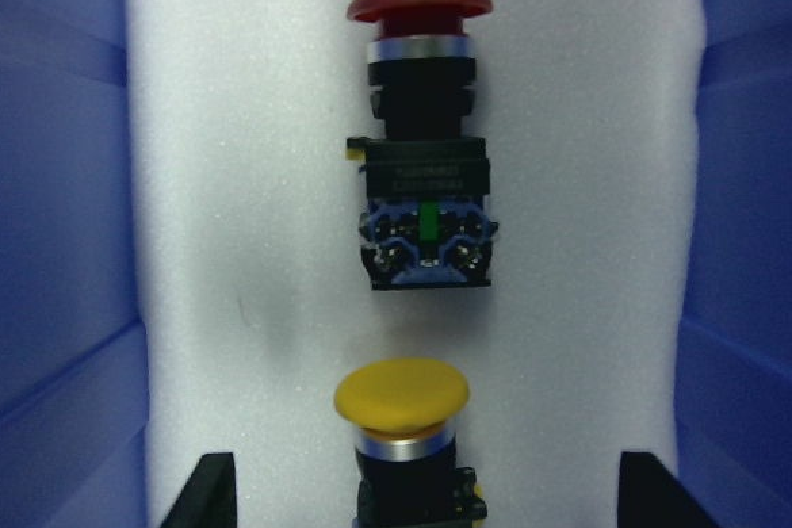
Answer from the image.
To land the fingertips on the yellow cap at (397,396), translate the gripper 0.9 cm left, 1.2 cm up and 1.5 cm forward.
